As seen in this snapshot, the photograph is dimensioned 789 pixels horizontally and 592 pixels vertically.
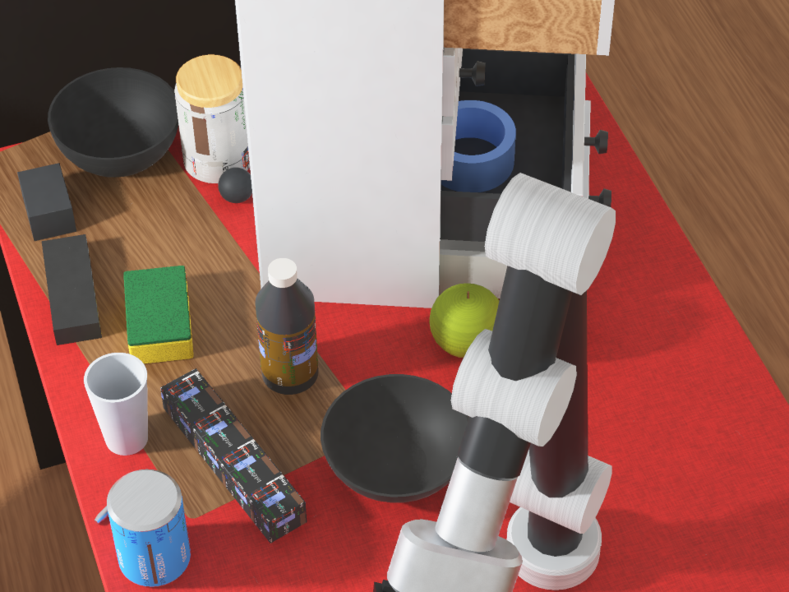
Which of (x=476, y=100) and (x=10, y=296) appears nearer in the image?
(x=476, y=100)

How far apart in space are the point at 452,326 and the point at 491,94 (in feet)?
1.069

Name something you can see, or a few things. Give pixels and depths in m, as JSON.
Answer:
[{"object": "can", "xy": [149, 527], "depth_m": 1.905}, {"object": "ball", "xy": [235, 185], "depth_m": 2.301}]

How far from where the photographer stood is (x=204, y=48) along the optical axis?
8.606ft

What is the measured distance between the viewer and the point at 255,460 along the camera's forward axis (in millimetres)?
2040

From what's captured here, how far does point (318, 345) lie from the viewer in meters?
2.190

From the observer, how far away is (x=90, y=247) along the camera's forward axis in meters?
2.288

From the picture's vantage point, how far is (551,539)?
1.945 m

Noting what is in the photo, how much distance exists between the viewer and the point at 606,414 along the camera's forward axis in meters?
2.125

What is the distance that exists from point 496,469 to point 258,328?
54.6cm

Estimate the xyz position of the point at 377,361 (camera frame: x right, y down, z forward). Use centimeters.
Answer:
(-1.9, 7.3, 217.5)

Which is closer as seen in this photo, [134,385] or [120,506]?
[120,506]

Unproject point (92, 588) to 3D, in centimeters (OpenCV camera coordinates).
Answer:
(-46.8, 45.3, 302.3)

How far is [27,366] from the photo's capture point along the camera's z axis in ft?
9.750

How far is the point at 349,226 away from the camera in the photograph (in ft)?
6.987

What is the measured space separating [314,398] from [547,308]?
642 millimetres

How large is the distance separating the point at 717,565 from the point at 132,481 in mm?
601
